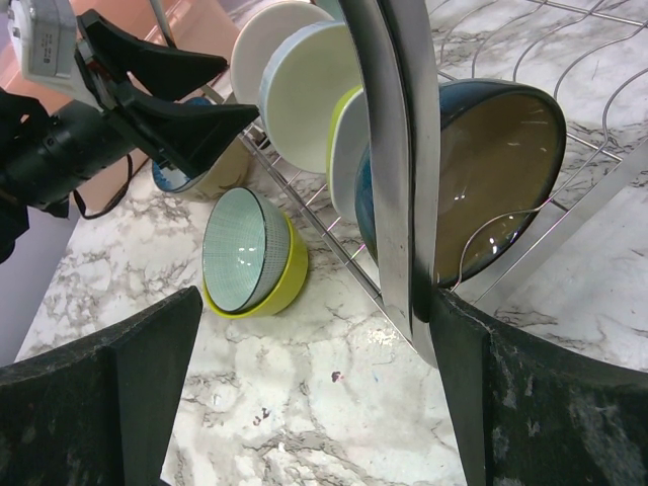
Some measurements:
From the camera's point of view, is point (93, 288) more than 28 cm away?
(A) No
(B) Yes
(B) Yes
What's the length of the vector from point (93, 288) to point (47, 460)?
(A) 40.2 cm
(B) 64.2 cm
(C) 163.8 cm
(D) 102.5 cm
(B) 64.2 cm
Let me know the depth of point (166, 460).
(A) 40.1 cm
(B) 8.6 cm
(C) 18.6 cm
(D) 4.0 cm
(A) 40.1 cm
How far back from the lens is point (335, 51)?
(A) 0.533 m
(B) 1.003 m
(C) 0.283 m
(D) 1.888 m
(C) 0.283 m
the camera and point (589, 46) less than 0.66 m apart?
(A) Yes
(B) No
(A) Yes
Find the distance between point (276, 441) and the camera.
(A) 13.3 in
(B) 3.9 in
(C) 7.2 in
(A) 13.3 in
